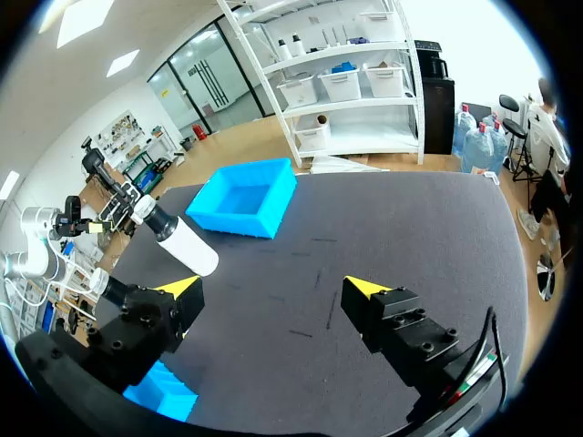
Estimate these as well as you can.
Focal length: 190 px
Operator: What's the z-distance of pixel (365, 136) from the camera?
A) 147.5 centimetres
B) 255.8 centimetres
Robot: A) 147.5 centimetres
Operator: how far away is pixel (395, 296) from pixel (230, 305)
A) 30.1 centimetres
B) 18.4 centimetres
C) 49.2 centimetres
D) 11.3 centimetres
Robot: A) 30.1 centimetres
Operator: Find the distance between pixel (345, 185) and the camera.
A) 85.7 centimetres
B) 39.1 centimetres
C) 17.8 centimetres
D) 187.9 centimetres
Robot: B) 39.1 centimetres
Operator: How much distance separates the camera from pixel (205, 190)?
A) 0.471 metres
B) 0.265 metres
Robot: A) 0.471 metres
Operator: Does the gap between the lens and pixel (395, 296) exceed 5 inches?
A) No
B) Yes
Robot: A) No
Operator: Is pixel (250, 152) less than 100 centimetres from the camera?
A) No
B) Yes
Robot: A) No
